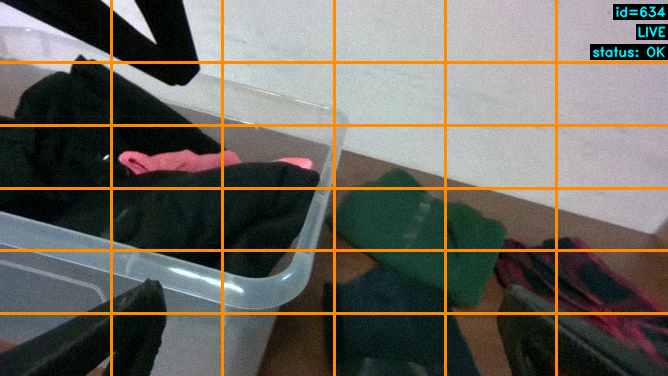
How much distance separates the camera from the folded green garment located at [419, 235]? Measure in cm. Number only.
35.7

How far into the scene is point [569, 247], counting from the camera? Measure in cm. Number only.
41.4

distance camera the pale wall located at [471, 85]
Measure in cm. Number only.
53.3

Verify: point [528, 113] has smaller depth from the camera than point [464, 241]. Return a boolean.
false

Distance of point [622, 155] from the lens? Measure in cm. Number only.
54.9

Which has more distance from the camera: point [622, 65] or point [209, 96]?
point [622, 65]

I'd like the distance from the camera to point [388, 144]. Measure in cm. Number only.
60.0

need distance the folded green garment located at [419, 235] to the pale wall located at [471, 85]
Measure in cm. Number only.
30.4

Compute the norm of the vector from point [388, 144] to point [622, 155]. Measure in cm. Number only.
38.0

